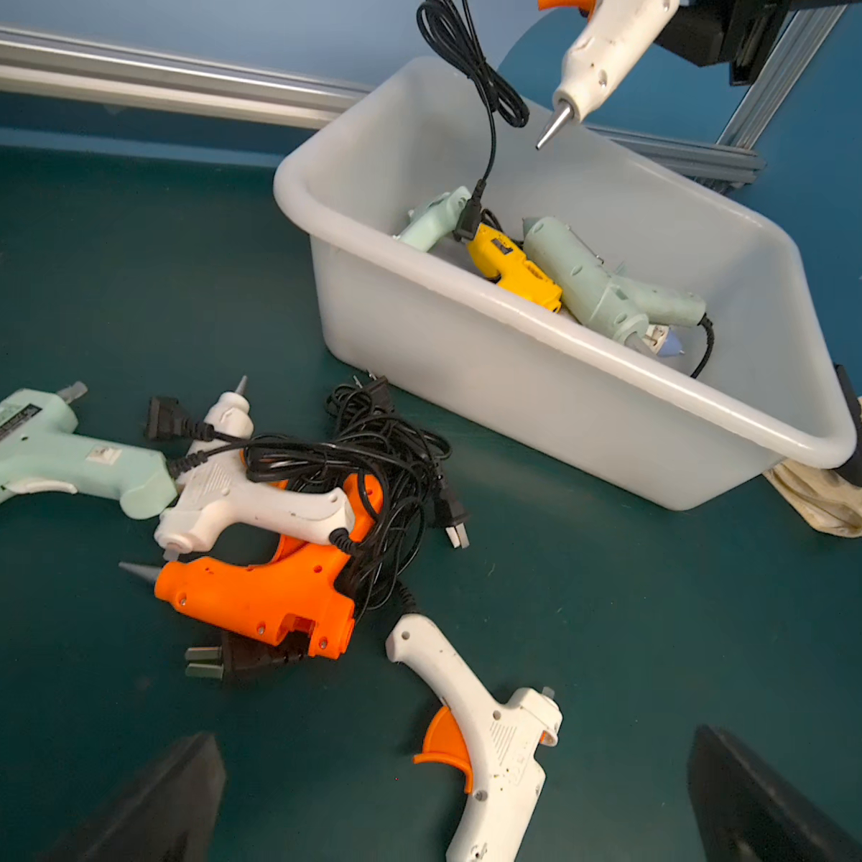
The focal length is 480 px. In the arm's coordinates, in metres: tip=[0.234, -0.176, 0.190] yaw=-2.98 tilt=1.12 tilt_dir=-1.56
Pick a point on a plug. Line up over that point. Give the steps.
Plug: at (450, 513)
Going straight down, the gripper lands at: (351, 798)
Offset right in the image ≈ 0.040 m
Offset up in the image ≈ 0.138 m
Image right, in the arm's axes = (cos(yaw), sin(yaw)) = (cos(-2.98), sin(-2.98)) = (-0.987, -0.161)
Image up, in the arm's axes = (-sin(yaw), cos(yaw)) = (0.161, -0.987)
Move = offset right × image right + offset up × image up = 0.040 × (-0.987, -0.161) + 0.138 × (0.161, -0.987) = (-0.017, -0.143) m
New position = tip + move = (0.234, -0.176) + (-0.017, -0.143) = (0.217, -0.319) m
Distance to move = √((-0.017)² + (-0.143)²) = 0.144 m
Already lined up (within 0.02 m)? 0.144 ≥ 0.02, so no
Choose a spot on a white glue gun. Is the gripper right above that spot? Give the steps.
White glue gun: at (484, 734)
Going straight down, the gripper lands at: (351, 798)
Offset right in the image ≈ 0.061 m
Offset up in the image ≈ 0.025 m
Image right, in the arm's axes = (cos(yaw), sin(yaw)) = (cos(-2.98), sin(-2.98)) = (-0.987, -0.161)
Image up, in the arm's axes = (-sin(yaw), cos(yaw)) = (0.161, -0.987)
Move = offset right × image right + offset up × image up = 0.061 × (-0.987, -0.161) + 0.025 × (0.161, -0.987) = (-0.056, -0.034) m
New position = tip + move = (0.234, -0.176) + (-0.056, -0.034) = (0.178, -0.210) m
Distance to move = √((-0.056)² + (-0.034)²) = 0.066 m
Lined up (within 0.02 m)? 0.066 ≥ 0.02, so no
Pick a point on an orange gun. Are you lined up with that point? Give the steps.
Orange gun: at (274, 600)
Going straight down, the gripper lands at: (351, 798)
Offset right in the image ≈ -0.052 m
Offset up in the image ≈ 0.075 m
Image right, in the arm's axes = (cos(yaw), sin(yaw)) = (cos(-2.98), sin(-2.98)) = (-0.987, -0.161)
Image up, in the arm's axes = (-sin(yaw), cos(yaw)) = (0.161, -0.987)
Move = offset right × image right + offset up × image up = -0.052 × (-0.987, -0.161) + 0.075 × (0.161, -0.987) = (0.063, -0.066) m
New position = tip + move = (0.234, -0.176) + (0.063, -0.066) = (0.297, -0.242) m
Distance to move = √(0.063² + (-0.066)²) = 0.091 m
Lined up (within 0.02 m)? 0.091 ≥ 0.02, so no
